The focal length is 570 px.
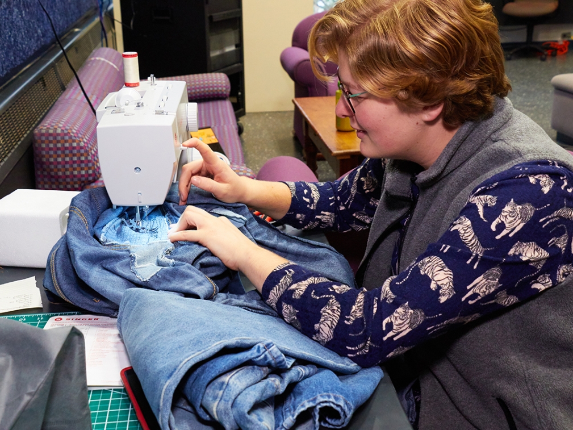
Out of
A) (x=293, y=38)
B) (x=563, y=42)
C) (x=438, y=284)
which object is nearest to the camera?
(x=438, y=284)

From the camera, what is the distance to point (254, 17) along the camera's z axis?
4926mm

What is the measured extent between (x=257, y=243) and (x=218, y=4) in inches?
133

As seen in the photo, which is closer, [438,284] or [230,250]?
[438,284]

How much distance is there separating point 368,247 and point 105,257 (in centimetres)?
54

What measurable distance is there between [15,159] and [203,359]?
128 cm

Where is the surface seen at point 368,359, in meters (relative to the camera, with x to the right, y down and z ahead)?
(0.12, 0.21, 0.84)

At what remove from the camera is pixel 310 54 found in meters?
1.12

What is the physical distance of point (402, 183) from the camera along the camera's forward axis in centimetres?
114

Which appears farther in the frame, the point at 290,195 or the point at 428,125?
the point at 290,195

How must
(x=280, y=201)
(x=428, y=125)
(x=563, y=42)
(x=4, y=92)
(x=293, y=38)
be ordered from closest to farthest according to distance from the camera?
(x=428, y=125)
(x=280, y=201)
(x=4, y=92)
(x=293, y=38)
(x=563, y=42)

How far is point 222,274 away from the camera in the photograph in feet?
3.44

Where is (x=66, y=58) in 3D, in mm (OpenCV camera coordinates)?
(-873, -623, 2256)

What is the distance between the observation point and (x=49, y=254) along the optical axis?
3.35 feet

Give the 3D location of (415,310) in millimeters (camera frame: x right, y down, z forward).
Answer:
(187, 138, 819)

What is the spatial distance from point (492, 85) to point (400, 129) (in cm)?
17

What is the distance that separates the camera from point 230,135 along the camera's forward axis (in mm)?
2918

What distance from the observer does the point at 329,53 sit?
3.42 feet

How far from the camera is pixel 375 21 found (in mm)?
927

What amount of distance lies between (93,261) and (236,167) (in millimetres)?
1102

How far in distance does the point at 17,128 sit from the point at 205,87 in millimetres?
1801

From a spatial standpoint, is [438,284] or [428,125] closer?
[438,284]

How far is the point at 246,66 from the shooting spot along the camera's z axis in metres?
5.10
